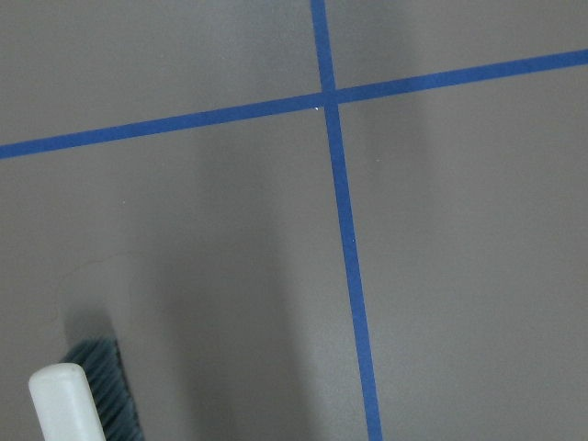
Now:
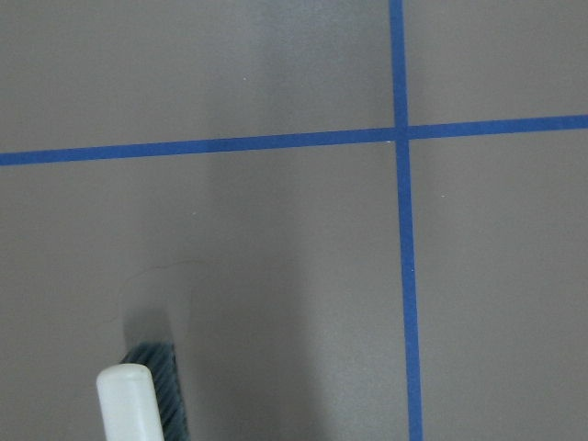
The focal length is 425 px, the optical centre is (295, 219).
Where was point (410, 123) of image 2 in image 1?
[337, 86]
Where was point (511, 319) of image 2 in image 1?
[460, 282]
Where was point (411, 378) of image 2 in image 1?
[362, 352]
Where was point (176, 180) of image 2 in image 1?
[102, 169]
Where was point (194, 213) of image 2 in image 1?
[123, 202]
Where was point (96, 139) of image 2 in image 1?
[16, 133]
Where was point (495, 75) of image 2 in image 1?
[422, 28]
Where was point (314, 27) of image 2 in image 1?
out of view
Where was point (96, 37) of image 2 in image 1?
[5, 26]
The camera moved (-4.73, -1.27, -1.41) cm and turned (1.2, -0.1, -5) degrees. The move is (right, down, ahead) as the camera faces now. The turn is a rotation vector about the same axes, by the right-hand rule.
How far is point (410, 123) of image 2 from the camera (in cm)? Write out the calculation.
In image 1: (337, 86)
Lens distortion: small
Corrected for the turn = (337, 86) rotated by (-1.2, 0.1, 5) degrees = (348, 100)
Shift in x = 348 - 410 = -62 px
Pixels from centre = 348 - 295 = 53 px
Depth = (focal length * move right - pixels from centre * move ahead) / shift = (425 * (-4.73) - 53 * (-1.41)) / (-62) = (-2010.25 - (-74.73)) / (-62) = -1935.52 / (-62) = 31.2 cm
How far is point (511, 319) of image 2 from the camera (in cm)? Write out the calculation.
In image 1: (460, 282)
Lens distortion: small
Corrected for the turn = (460, 282) rotated by (-1.2, 0.1, 5) degrees = (455, 305)
Shift in x = 455 - 511 = -56 px
Pixels from centre = 455 - 295 = 160 px
Depth = (focal length * move right - pixels from centre * move ahead) / shift = (425 * (-4.73) - 160 * (-1.41)) / (-56) = (-2010.25 - (-225.6)) / (-56) = -1784.65 / (-56) = 31.9 cm
